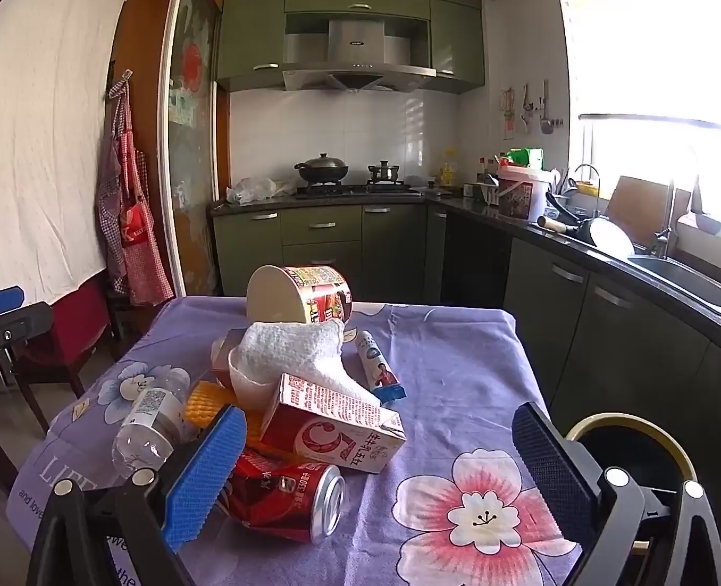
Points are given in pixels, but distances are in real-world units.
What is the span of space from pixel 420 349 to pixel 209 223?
1678 millimetres

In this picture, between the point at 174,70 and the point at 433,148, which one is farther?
the point at 433,148

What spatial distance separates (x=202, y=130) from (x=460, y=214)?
1.50 meters

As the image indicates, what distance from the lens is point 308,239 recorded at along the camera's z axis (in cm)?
188.3

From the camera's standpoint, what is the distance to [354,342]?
0.49m

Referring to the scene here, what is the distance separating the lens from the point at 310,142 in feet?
7.00

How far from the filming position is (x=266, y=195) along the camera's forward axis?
201.7 cm

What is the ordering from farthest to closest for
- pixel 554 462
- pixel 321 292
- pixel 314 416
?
pixel 321 292 > pixel 314 416 > pixel 554 462

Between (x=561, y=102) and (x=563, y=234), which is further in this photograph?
(x=561, y=102)

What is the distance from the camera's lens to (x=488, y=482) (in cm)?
24.9

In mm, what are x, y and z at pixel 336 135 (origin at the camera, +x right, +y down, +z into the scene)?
(-177, -1131, 2152)

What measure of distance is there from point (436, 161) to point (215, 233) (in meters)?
1.66

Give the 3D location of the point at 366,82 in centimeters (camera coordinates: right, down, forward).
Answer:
(2.4, -138.9, 182.9)

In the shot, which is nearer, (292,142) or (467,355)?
(467,355)

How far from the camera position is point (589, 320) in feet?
2.44

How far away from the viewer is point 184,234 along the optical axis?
1.36 m

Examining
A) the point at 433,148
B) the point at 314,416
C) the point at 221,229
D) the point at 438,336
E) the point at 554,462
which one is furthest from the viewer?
the point at 433,148

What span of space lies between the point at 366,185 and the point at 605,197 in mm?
1442

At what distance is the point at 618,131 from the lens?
1.06 metres

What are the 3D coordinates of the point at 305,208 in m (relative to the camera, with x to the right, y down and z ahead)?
(-0.316, -0.485, 1.820)

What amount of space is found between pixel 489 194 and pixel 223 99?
1.85 meters

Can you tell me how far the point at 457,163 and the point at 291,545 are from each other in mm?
2572

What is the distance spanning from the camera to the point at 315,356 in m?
0.26
